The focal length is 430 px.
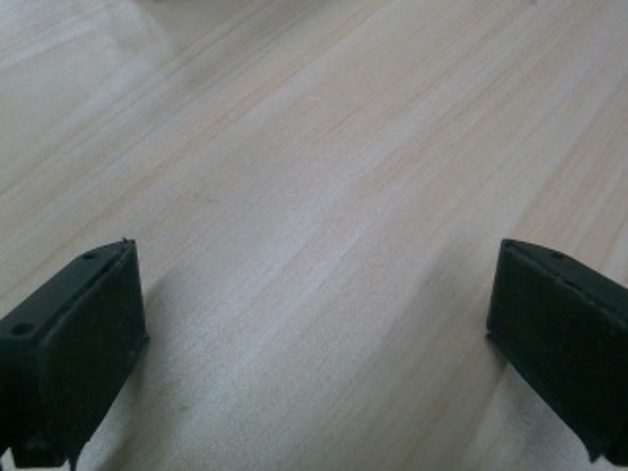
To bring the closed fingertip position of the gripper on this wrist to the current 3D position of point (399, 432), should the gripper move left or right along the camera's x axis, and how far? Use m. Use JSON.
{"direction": "right", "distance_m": 0.020}

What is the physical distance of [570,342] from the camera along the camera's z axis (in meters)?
0.08

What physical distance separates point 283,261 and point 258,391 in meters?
0.03

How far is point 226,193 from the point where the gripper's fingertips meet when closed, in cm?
3.4

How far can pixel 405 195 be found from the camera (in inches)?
5.11

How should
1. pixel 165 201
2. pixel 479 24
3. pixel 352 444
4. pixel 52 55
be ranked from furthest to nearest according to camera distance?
pixel 479 24 > pixel 52 55 > pixel 165 201 > pixel 352 444

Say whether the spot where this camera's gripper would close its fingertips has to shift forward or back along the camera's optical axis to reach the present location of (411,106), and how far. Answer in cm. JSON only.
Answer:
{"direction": "forward", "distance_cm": 3.2}

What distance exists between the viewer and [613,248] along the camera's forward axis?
0.13m

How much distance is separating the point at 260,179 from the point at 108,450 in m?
0.08

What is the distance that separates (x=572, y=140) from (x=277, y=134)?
95mm

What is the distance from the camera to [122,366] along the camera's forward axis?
0.08 metres

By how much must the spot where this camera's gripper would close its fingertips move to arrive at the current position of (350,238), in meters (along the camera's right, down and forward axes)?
(0.011, -0.007, 0.007)

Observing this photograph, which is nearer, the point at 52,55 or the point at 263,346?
the point at 263,346

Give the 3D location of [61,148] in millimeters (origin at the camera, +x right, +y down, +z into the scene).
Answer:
(-79, -27, 126)

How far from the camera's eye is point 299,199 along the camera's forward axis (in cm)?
12.6

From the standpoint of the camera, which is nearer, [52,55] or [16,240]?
[16,240]

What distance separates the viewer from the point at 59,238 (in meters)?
0.11

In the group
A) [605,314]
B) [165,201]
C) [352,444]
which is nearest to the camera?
[605,314]

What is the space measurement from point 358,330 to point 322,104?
0.08m

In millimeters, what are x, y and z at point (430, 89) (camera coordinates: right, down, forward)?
(40, -50, 150)

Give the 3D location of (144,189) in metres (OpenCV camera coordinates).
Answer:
(-0.050, -0.014, 0.122)

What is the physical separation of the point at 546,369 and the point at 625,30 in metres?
0.15

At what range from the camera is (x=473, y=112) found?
0.15m

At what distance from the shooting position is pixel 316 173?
130 millimetres

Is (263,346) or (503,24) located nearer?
(263,346)

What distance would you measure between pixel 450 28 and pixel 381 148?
0.215ft

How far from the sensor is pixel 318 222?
123mm
